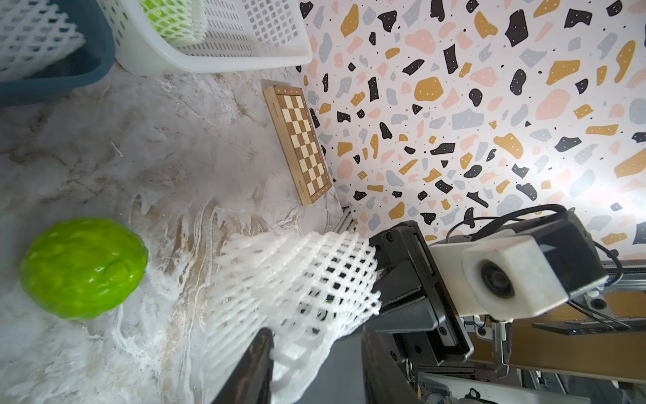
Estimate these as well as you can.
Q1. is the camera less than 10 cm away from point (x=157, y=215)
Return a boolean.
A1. false

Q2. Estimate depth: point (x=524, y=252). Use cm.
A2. Maybe 10.7 cm.

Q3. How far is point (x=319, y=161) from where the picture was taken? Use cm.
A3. Looks like 56.3 cm.

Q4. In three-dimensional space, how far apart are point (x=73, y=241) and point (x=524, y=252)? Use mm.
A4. Roughly 276 mm.

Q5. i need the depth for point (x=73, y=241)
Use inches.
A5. Estimated at 6.3 in.

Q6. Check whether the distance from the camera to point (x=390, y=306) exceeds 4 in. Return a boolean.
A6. true

